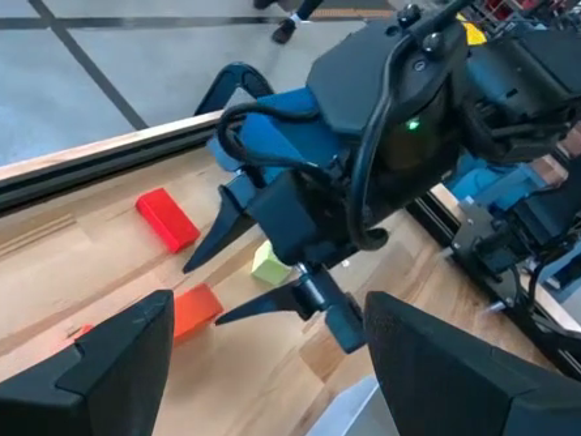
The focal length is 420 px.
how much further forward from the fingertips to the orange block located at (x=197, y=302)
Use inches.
8.1 in
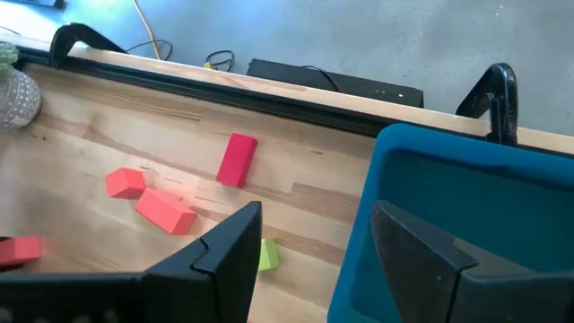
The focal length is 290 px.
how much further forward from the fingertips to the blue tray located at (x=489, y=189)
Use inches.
6.1 in
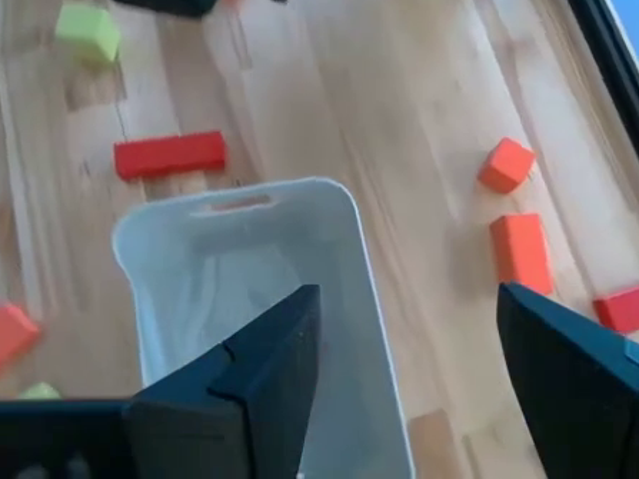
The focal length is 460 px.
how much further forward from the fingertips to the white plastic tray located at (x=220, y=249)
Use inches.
8.2 in
